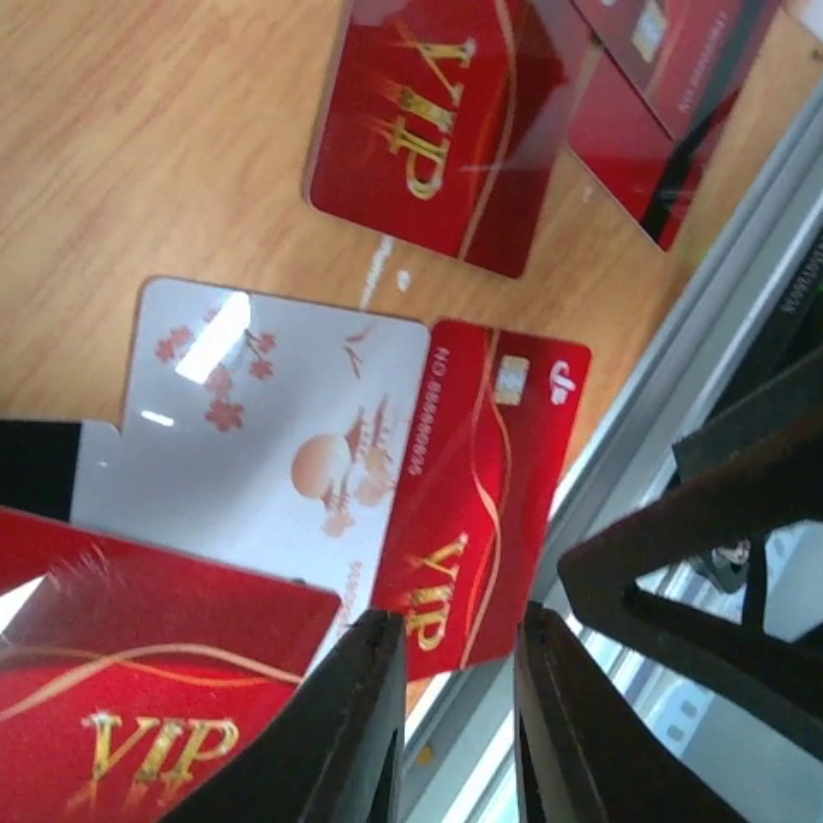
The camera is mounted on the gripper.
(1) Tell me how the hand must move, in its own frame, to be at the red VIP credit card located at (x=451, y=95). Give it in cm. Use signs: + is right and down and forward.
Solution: [-0.2, -7.0, 6.1]
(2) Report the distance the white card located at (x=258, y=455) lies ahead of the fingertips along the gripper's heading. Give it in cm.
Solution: 2.8
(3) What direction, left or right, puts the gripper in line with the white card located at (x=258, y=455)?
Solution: left
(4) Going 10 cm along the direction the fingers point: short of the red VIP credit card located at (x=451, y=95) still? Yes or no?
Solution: No.
